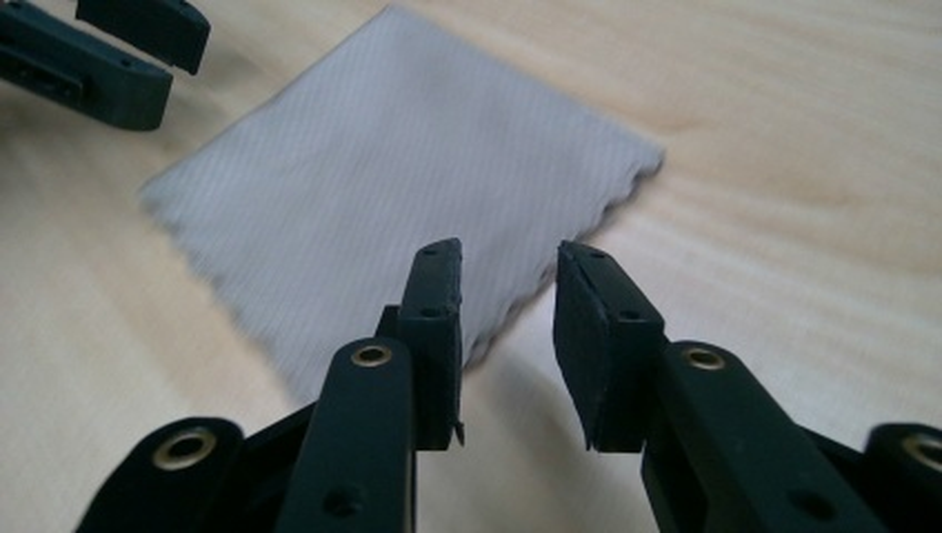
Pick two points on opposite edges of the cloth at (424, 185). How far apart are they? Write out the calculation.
Actual span ≈ 13.3 cm
Edges: (241, 323), (552, 90)
Span in the image = √((552 - 241)² + (323 - 90)²) = 389 px
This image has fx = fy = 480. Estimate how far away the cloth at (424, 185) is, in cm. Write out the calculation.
Depth = focal length · actual span / span in the image = 480 · 13.3 / 389 = 16.4 cm
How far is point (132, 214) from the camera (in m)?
0.168
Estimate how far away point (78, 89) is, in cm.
14.4
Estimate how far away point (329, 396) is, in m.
0.062
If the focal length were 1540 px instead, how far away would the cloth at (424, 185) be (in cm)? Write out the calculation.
Depth = focal length · actual span / span in the image = 1540 · 13.3 / 389 = 52.7 cm
